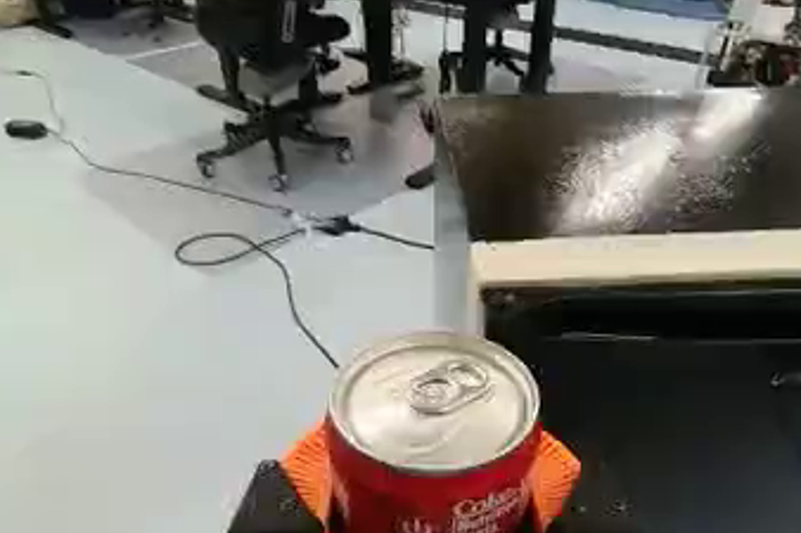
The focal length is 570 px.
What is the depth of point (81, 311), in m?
1.603
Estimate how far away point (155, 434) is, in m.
1.260
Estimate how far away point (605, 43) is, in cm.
391.7
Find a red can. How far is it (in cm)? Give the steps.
Location: (434, 434)
Edge pixels: (340, 505), (524, 505)
Size in the image = 524 - 340 = 184 px
True size: about 5.0 cm
Depth = focal length * true size / size in the image = 570 * 5.0 / 184 = 15.5 cm
